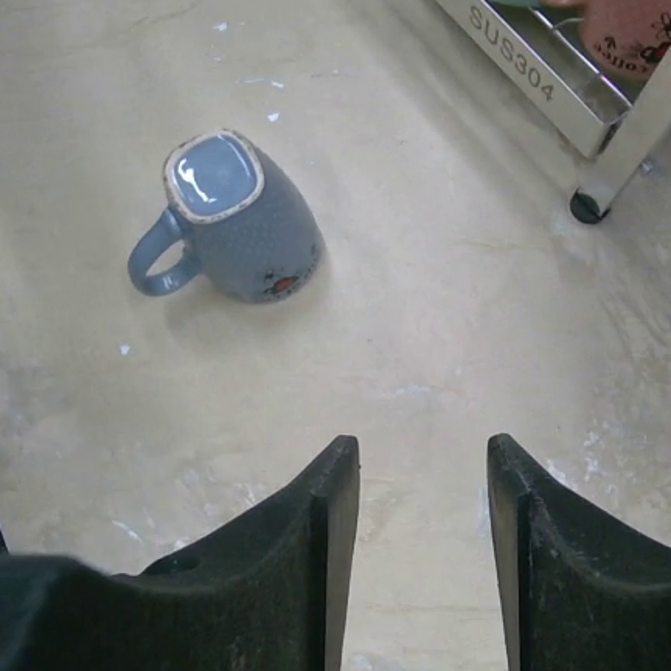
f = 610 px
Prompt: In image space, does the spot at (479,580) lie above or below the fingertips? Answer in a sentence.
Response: In the image, the spot at (479,580) is below the fingertips.

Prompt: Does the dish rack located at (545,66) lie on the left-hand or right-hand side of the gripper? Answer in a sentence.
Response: The dish rack located at (545,66) lies to the gripper's right.

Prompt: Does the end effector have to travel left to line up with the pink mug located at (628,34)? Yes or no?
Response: No

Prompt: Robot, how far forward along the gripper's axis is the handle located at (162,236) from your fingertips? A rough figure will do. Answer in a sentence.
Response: Measured along the approach axis, the fingertips are short of the handle located at (162,236) by 0.15 m.

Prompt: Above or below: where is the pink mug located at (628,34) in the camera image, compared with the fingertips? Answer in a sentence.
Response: The pink mug located at (628,34) appears above the fingertips in the camera image.

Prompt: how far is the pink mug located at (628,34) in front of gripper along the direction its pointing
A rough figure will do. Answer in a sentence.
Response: The forward offset of the pink mug located at (628,34) from the gripper's fingertips along the gripper's axis is 0.24 m.

